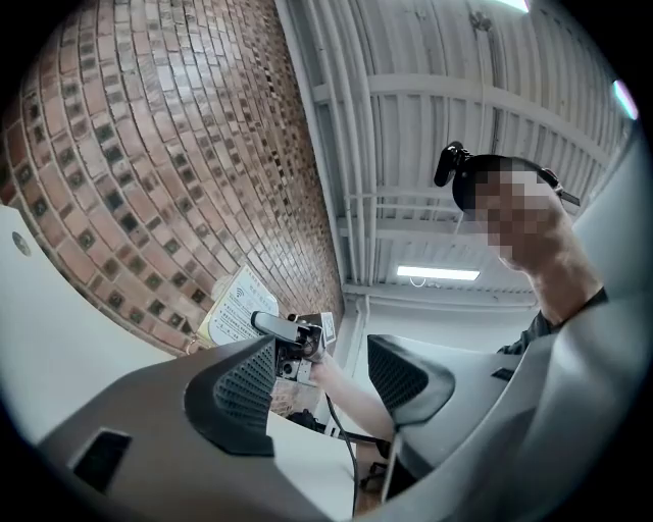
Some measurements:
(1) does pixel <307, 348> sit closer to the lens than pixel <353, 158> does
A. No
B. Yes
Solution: B
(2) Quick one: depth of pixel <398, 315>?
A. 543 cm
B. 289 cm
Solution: B
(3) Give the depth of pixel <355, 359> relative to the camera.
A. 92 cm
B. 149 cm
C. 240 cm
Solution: C
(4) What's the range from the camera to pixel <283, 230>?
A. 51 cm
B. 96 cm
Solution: B
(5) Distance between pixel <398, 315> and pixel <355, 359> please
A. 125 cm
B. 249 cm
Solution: A
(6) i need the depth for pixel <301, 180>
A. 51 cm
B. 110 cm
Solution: B
